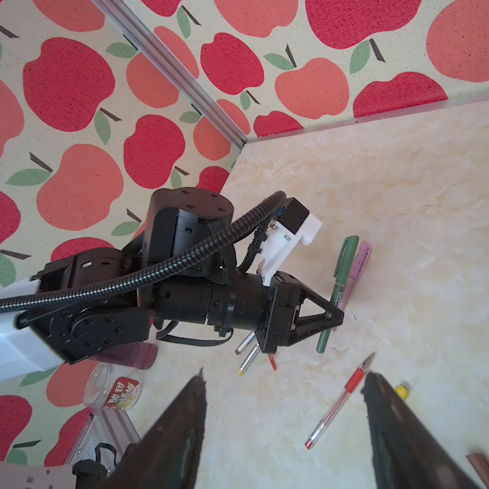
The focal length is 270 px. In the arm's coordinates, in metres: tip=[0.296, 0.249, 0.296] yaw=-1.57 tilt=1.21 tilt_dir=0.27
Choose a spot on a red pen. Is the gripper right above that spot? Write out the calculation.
Red pen: at (355, 379)
Spot straight below the gripper: (443, 432)
Offset right in the picture ≈ -0.083 m
Offset up in the picture ≈ 0.055 m
Picture right, in the arm's axes = (cos(yaw), sin(yaw)) = (cos(-1.57), sin(-1.57)) = (0.001, -1.000)
Picture up, in the arm's axes = (-sin(yaw), cos(yaw)) = (1.000, 0.001)
Move = offset right × picture right + offset up × picture up = -0.083 × (0.001, -1.000) + 0.055 × (1.000, 0.001) = (0.055, 0.083) m
Target = tip + move = (0.296, 0.249) + (0.055, 0.083) = (0.351, 0.332) m
Length of the move = √(0.055² + 0.083²) = 0.100 m
Lined up (within 0.02 m)? 0.100 ≥ 0.02, so no
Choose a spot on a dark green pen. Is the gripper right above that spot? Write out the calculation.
Dark green pen: at (350, 243)
Spot straight below the gripper: (443, 432)
Offset right in the picture ≈ -0.029 m
Offset up in the picture ≈ 0.177 m
Picture right, in the arm's axes = (cos(yaw), sin(yaw)) = (cos(-1.57), sin(-1.57)) = (0.001, -1.000)
Picture up, in the arm's axes = (-sin(yaw), cos(yaw)) = (1.000, 0.001)
Move = offset right × picture right + offset up × picture up = -0.029 × (0.001, -1.000) + 0.177 × (1.000, 0.001) = (0.177, 0.029) m
Target = tip + move = (0.296, 0.249) + (0.177, 0.029) = (0.473, 0.278) m
Length of the move = √(0.177² + 0.029²) = 0.179 m
Lined up (within 0.02 m)? 0.179 ≥ 0.02, so no
